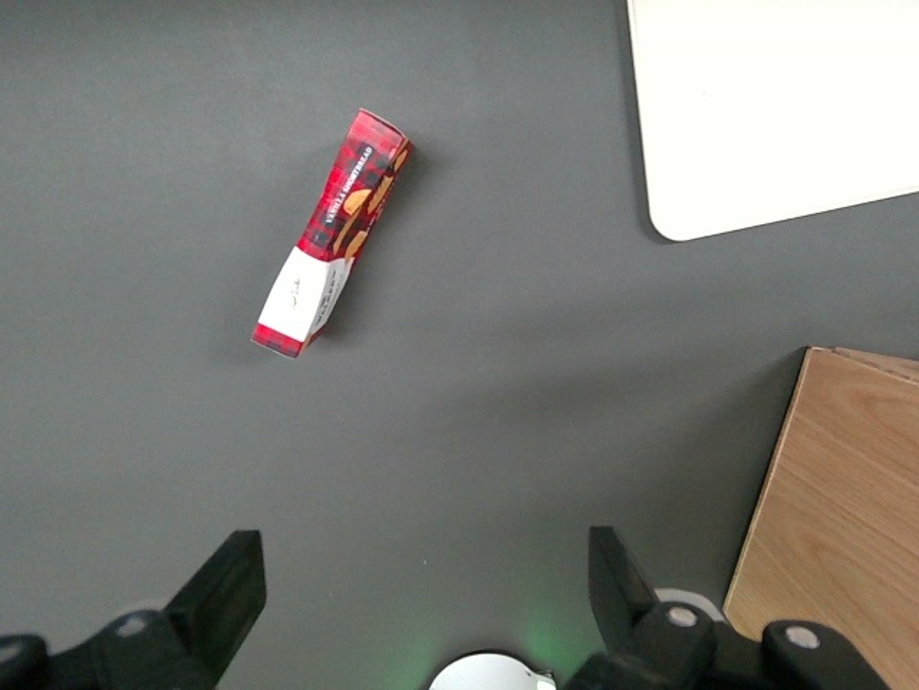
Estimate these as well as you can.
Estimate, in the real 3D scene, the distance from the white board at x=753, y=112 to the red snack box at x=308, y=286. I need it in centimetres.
45.6 centimetres

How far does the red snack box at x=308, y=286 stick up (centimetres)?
8.9 centimetres

